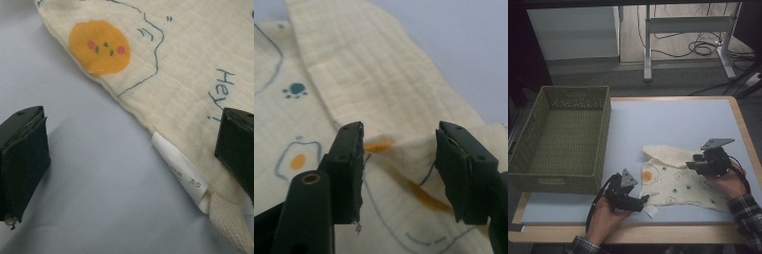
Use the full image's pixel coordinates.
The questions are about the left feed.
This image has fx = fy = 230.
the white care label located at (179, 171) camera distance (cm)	9.9
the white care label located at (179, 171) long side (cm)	3.7
